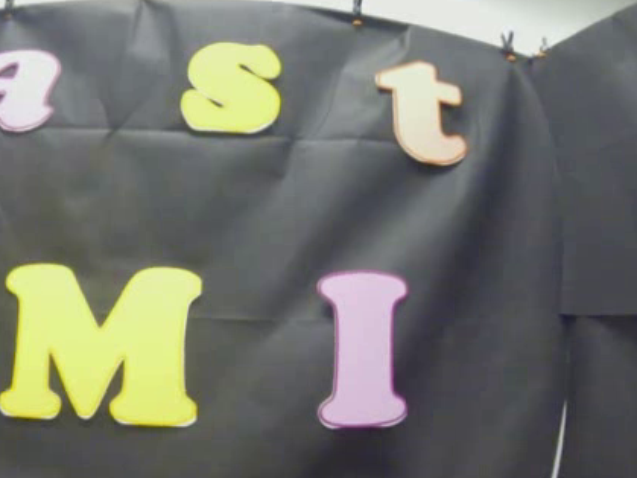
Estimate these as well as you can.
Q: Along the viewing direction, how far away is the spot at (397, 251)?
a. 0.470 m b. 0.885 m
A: b
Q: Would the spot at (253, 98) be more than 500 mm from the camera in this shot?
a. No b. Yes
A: b
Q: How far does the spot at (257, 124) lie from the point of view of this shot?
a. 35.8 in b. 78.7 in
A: a
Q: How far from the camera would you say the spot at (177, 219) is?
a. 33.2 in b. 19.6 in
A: a
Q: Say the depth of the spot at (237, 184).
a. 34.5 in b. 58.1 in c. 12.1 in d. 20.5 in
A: a
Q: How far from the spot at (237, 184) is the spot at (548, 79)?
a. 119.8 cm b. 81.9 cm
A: b
